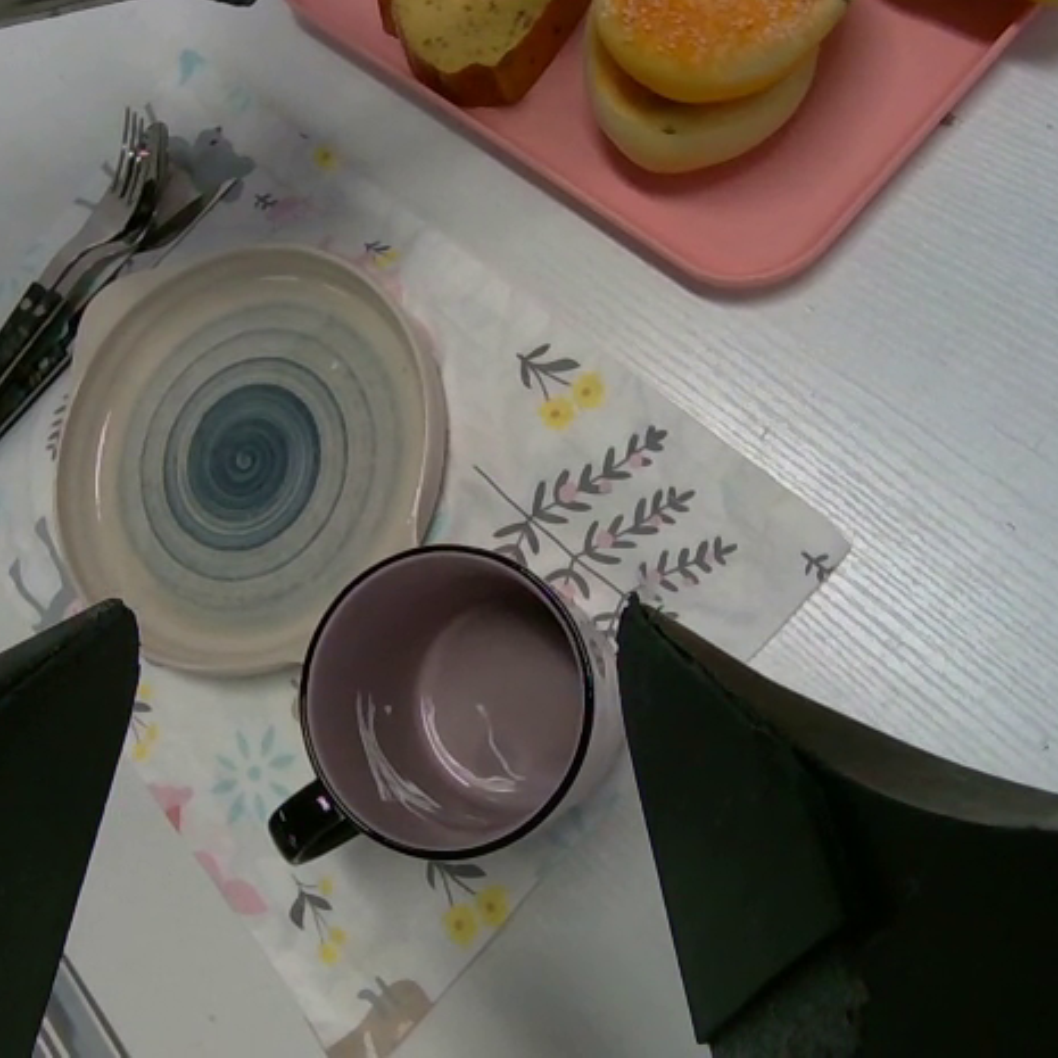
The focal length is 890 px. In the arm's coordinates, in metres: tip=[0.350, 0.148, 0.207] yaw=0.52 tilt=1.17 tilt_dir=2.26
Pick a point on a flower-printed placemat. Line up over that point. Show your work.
Flower-printed placemat: pixel (583, 476)
Where the gripper would land: (585, 693)
Error right in the image ~ 0.002 m
Error up in the image ~ 0.080 m
Image right, in the arm's axes = (cos(yaw), sin(yaw)) = (cos(0.52), sin(0.52)) = (0.868, 0.497)
Image up, in the arm's axes = (-sin(yaw), cos(yaw)) = (-0.497, 0.868)
Move = error right * image right + error up * image up = 0.002 * (0.868, 0.497) + 0.080 * (-0.497, 0.868) = (-0.038, 0.070) m
Goal = tip + move = (0.350, 0.148) + (-0.038, 0.070) = (0.312, 0.218) m
Length of the move = sqrt((-0.038)**2 + 0.070**2) = 0.080 m
Already lined up (within 0.02 m)? 0.080 >= 0.02, so no
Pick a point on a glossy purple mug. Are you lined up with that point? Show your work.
Glossy purple mug: pixel (456, 704)
Where the gripper would land: (585, 693)
Error right in the image ~ -0.049 m
Error up in the image ~ -0.003 m
Image right, in the arm's axes = (cos(yaw), sin(yaw)) = (cos(0.52), sin(0.52)) = (0.868, 0.497)
Image up, in the arm's axes = (-sin(yaw), cos(yaw)) = (-0.497, 0.868)
Move = error right * image right + error up * image up = -0.049 * (0.868, 0.497) + (-0.003) * (-0.497, 0.868) = (-0.041, -0.027) m
Goal = tip + move = (0.350, 0.148) + (-0.041, -0.027) = (0.309, 0.121) m
Length of the move = sqrt((-0.041)**2 + (-0.027)**2) = 0.049 m
Lined up (within 0.02 m)? 0.049 >= 0.02, so no
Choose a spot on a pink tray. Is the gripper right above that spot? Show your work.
Pink tray: pixel (749, 221)
Where the gripper would land: (585, 693)
Error right in the image ~ 0.069 m
Error up in the image ~ 0.171 m
Image right, in the arm's axes = (cos(yaw), sin(yaw)) = (cos(0.52), sin(0.52)) = (0.868, 0.497)
Image up, in the arm's axes = (-sin(yaw), cos(yaw)) = (-0.497, 0.868)
Move = error right * image right + error up * image up = 0.069 * (0.868, 0.497) + 0.171 * (-0.497, 0.868) = (-0.025, 0.183) m
Goal = tip + move = (0.350, 0.148) + (-0.025, 0.183) = (0.325, 0.331) m
Length of the move = sqrt((-0.025)**2 + 0.183**2) = 0.185 m
Lined up (within 0.02 m)? 0.185 >= 0.02, so no
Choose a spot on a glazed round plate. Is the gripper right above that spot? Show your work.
Glazed round plate: pixel (255, 442)
Where the gripper would land: (585, 693)
Error right in the image ~ -0.137 m
Error up in the image ~ 0.109 m
Image right, in the arm's axes = (cos(yaw), sin(yaw)) = (cos(0.52), sin(0.52)) = (0.868, 0.497)
Image up, in the arm's axes = (-sin(yaw), cos(yaw)) = (-0.497, 0.868)
Move = error right * image right + error up * image up = -0.137 * (0.868, 0.497) + 0.109 * (-0.497, 0.868) = (-0.173, 0.027) m
Goal = tip + move = (0.350, 0.148) + (-0.173, 0.027) = (0.177, 0.175) m
Length of the move = sqrt((-0.173)**2 + 0.027**2) = 0.175 m
Lined up (within 0.02 m)? 0.175 >= 0.02, so no
